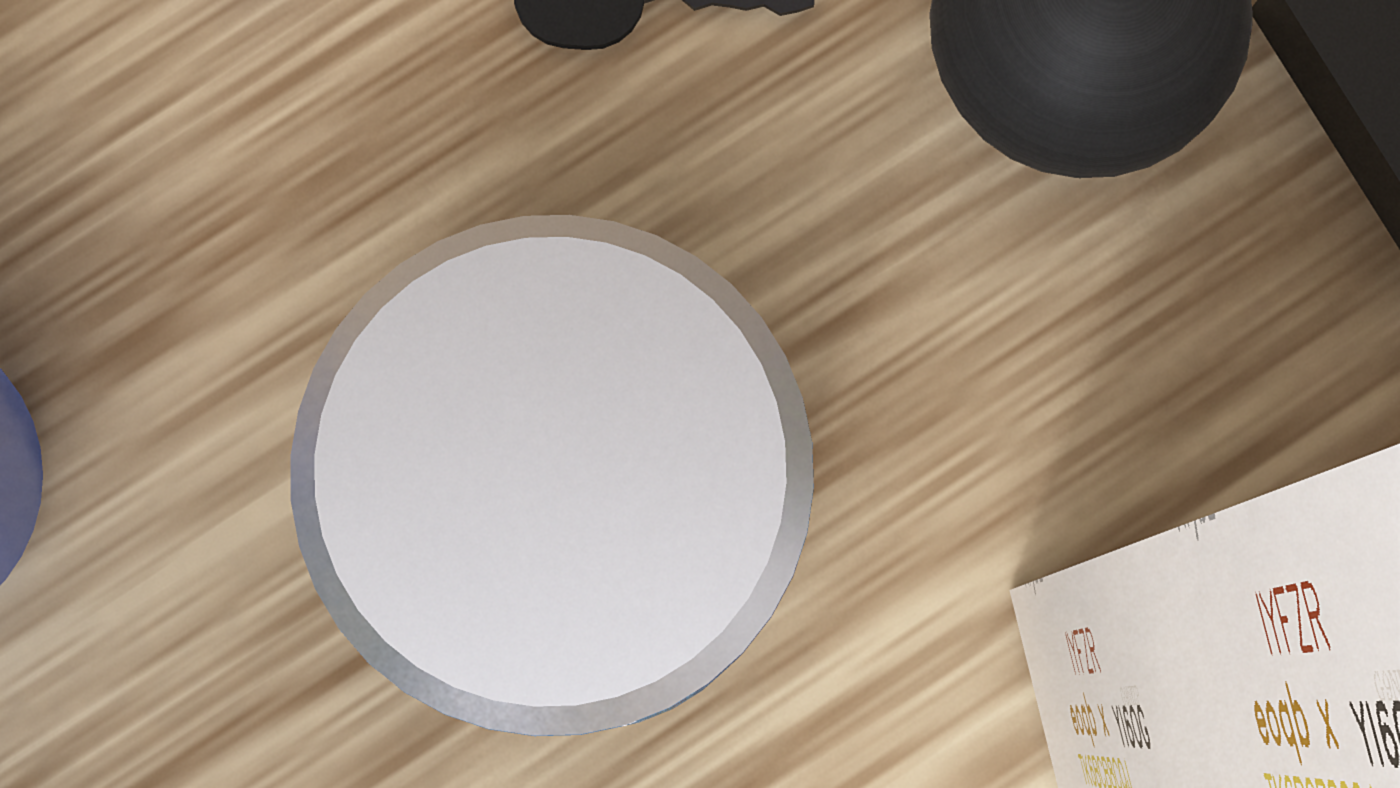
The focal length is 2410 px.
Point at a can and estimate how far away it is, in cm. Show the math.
Pixel: (552, 475)
Endpoints: (291, 481), (812, 469)
Apparent size = √((812 − 291)² + (481 − 469)²) = 521 px
True size ≈ 7.3 cm
Depth = focal length × true size / apparent size = 2410 × 7.3 / 521 = 33.8 cm
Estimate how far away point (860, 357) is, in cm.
44.9
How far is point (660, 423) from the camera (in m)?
0.34
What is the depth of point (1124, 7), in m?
0.40
